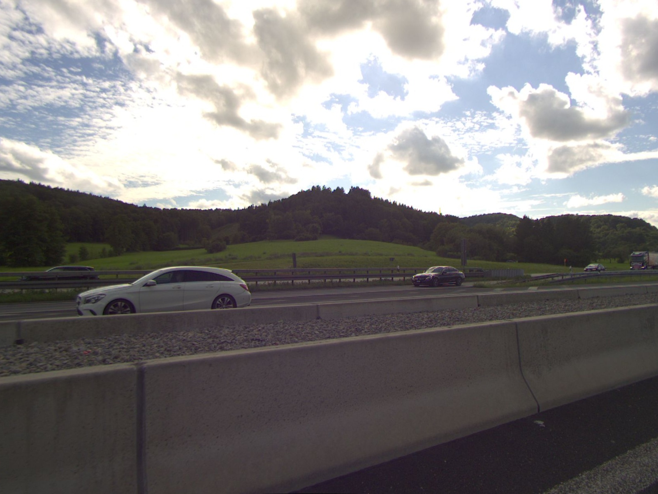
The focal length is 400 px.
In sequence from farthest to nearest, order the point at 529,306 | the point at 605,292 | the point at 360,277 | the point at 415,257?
the point at 415,257 > the point at 360,277 > the point at 605,292 > the point at 529,306

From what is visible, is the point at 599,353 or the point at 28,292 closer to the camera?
the point at 599,353

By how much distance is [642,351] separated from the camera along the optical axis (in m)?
5.47

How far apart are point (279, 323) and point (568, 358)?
10.8ft

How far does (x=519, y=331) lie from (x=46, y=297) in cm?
1981

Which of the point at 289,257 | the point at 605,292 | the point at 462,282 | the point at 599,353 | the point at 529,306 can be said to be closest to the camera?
the point at 599,353

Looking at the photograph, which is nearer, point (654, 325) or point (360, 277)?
point (654, 325)

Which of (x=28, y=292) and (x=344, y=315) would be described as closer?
(x=344, y=315)

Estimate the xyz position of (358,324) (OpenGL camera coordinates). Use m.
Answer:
(0.35, -0.90, -4.92)

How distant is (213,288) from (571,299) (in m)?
8.62

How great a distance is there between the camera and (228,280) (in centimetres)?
1151

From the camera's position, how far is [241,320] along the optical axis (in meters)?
5.18

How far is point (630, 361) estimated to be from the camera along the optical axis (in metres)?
5.18

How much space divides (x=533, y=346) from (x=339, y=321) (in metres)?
2.19

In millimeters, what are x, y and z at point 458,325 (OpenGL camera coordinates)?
(1564, -908, -4958)

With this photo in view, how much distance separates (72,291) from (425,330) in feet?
62.3

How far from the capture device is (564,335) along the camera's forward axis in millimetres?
4563

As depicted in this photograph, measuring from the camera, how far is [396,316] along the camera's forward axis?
18.8 feet

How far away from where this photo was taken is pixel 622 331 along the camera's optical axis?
5348 millimetres

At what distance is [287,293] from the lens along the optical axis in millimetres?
12510

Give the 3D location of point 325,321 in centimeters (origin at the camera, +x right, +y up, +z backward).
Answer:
(-6, -91, -511)

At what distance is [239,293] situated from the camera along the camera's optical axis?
38.1 feet

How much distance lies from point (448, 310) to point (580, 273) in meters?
34.2
